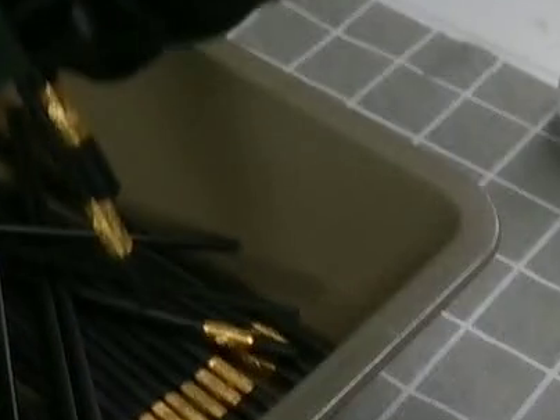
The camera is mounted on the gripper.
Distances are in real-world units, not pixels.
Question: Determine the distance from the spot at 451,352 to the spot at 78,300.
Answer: Roughly 6.2 in.

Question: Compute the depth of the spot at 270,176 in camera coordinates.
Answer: Roughly 20.0 in.

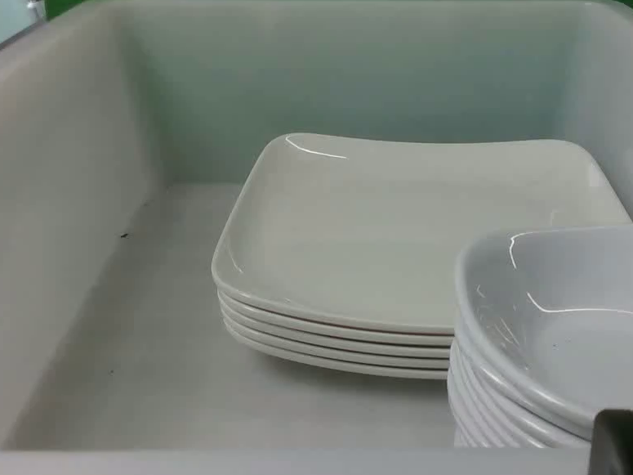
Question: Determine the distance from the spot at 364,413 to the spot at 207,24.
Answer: Roughly 13.5 in.

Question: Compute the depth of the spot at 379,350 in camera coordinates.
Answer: Roughly 13.9 in.

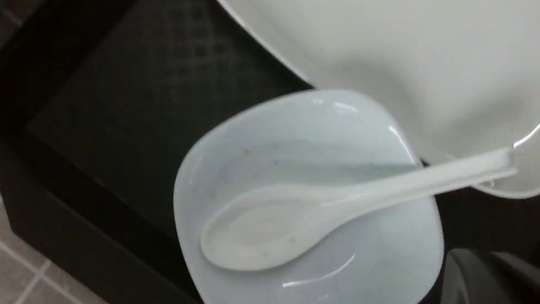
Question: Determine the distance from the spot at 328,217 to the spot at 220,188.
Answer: Roughly 2.3 in.

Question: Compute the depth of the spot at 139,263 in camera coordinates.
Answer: Roughly 9.5 in.

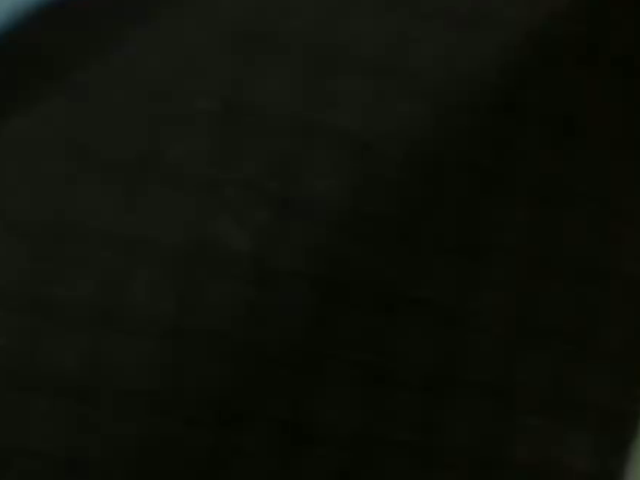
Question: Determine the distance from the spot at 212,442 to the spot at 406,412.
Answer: Roughly 1.1 in.

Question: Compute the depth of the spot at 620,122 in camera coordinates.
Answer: Roughly 7.9 in.

